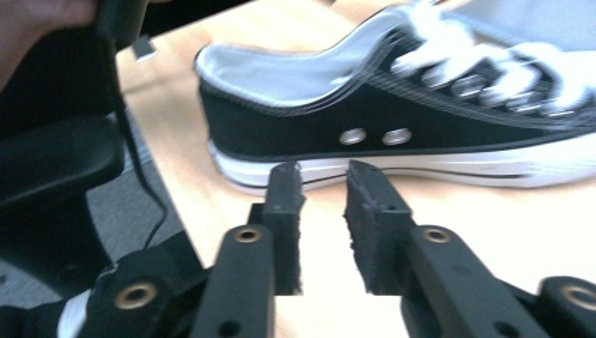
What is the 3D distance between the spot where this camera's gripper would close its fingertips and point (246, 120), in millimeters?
62

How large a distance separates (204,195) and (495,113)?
6.64 inches

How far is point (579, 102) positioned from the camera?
0.14 m

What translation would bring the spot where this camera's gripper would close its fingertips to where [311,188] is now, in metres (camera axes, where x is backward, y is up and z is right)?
(-0.075, -0.005, 0.000)

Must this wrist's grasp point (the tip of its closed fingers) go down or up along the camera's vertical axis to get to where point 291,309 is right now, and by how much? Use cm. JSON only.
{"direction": "down", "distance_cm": 6.0}

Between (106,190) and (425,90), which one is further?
(106,190)

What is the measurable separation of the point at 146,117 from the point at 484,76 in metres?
0.24

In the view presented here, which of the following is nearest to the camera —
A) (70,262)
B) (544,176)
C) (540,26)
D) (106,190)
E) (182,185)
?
(544,176)

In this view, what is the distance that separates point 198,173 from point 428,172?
0.15m

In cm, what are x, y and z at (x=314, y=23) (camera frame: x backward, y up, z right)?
(-33.1, 15.8, 1.8)

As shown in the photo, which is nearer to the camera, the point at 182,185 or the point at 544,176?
the point at 544,176

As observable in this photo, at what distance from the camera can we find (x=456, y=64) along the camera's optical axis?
136 millimetres

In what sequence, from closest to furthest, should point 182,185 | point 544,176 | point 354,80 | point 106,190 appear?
point 354,80 → point 544,176 → point 182,185 → point 106,190

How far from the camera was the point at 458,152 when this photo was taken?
15.8cm

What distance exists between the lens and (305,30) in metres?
0.32

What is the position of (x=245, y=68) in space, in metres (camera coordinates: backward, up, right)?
(-0.166, 0.055, -0.028)

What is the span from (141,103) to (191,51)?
8.6 centimetres

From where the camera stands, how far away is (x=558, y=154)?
152mm

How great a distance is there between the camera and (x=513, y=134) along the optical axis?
150 millimetres

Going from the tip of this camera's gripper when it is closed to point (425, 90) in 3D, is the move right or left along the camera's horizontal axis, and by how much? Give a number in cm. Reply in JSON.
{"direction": "right", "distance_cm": 5.1}

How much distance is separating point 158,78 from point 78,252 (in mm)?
199

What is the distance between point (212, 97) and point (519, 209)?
173mm

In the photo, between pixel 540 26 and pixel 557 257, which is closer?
pixel 557 257

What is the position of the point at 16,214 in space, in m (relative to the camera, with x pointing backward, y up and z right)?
(-0.220, -0.033, -0.204)

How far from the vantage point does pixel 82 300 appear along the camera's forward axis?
236 mm

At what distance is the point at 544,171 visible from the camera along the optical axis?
0.16 metres

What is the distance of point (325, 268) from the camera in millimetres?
156
